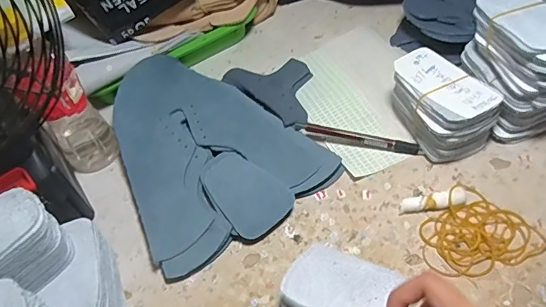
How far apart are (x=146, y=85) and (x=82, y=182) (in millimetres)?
132

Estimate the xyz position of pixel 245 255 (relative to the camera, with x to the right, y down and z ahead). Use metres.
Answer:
(-0.026, 0.096, 0.425)

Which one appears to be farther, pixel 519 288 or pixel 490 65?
pixel 490 65

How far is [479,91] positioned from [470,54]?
5.9 cm

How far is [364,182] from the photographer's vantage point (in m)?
0.46

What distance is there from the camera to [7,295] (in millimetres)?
304

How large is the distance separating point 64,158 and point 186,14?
24.4cm

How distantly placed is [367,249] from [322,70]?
0.24 m

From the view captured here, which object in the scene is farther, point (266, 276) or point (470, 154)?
point (470, 154)

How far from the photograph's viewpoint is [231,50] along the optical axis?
612 mm

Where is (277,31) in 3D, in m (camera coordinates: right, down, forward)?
(0.006, -0.169, 0.628)

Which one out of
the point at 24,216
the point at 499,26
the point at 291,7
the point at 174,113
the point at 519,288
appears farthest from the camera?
the point at 291,7

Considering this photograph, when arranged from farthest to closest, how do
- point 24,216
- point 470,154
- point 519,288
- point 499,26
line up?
point 470,154 > point 499,26 > point 519,288 > point 24,216

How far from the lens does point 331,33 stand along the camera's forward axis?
609 millimetres

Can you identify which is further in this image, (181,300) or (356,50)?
(356,50)

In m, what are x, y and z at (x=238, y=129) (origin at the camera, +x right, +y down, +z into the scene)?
(-0.038, -0.027, 0.504)

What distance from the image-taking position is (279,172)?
1.501 ft

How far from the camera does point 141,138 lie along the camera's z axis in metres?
0.51

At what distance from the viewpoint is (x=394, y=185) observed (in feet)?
1.48

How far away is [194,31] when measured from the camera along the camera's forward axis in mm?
575

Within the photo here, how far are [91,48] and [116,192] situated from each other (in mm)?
185

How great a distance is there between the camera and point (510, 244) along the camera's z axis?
39.7cm

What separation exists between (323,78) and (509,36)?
21.4 centimetres
